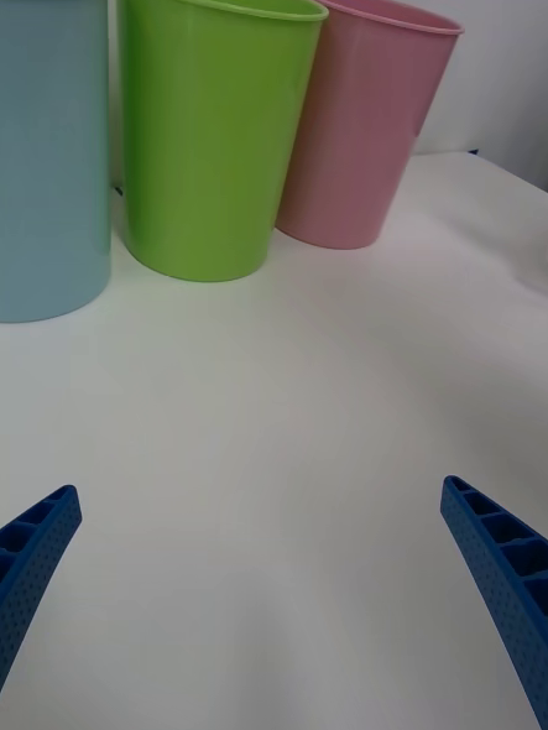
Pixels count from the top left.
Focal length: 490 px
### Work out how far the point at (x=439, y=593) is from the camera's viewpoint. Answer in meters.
Roughly 0.291 meters

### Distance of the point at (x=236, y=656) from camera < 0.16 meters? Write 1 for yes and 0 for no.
0

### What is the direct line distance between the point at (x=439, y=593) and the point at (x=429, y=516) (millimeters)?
Roughly 48 millimeters

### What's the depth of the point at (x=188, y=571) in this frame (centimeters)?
Roughly 26.9 centimeters

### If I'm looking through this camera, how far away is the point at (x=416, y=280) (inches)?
Roughly 20.9 inches

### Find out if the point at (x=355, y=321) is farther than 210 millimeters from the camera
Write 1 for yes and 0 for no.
1

